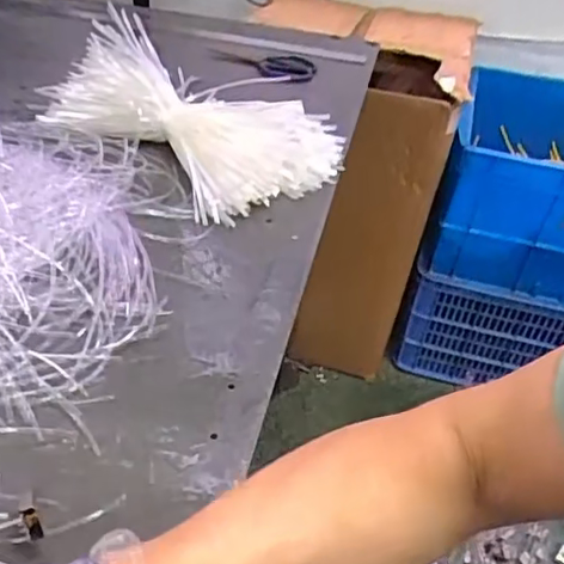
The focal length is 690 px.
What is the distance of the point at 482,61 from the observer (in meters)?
1.516

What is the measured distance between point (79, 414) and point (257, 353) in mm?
189

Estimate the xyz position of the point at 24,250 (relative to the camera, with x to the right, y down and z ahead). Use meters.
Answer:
(-0.250, -0.030, 0.650)

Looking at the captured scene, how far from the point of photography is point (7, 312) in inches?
24.08

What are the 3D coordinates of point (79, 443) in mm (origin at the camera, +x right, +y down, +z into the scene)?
(-170, 136, 554)

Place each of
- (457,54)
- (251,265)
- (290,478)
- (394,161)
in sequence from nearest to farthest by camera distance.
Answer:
(290,478), (251,265), (394,161), (457,54)

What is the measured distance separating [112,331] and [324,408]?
1.018 metres

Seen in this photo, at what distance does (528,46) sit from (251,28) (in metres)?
0.603

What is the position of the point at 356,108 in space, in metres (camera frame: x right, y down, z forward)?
(0.128, -0.304, 1.254)

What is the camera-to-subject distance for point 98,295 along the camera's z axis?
673 millimetres

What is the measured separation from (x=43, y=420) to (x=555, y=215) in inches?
44.82

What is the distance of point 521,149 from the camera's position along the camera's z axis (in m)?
1.659

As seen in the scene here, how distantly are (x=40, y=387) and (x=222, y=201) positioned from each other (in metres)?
0.344

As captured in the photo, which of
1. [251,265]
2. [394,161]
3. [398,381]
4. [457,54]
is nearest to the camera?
[251,265]

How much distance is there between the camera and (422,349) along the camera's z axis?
167.0cm

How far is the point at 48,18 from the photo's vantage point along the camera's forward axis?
134.3cm

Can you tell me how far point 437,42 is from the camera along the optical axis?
1477 mm

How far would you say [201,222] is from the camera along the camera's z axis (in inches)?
32.62

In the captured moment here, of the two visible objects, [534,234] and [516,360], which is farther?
[516,360]

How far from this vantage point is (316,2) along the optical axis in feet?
5.229

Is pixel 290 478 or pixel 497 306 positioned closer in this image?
pixel 290 478

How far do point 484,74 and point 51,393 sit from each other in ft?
4.100

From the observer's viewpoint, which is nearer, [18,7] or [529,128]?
[18,7]
